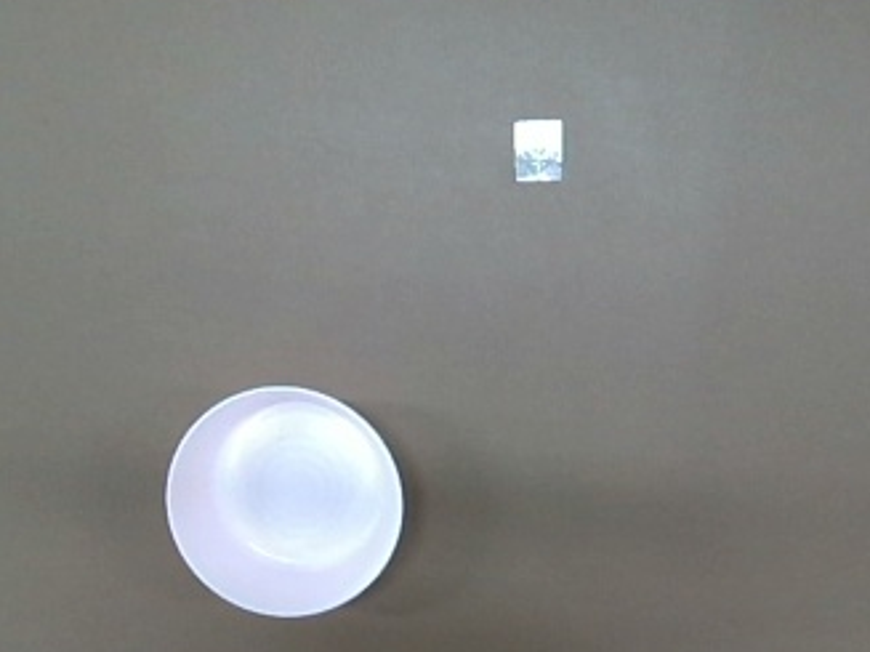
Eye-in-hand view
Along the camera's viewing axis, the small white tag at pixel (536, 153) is 53 cm out.
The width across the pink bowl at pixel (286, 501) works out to 13 cm.
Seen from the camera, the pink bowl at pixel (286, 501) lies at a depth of 57 cm.
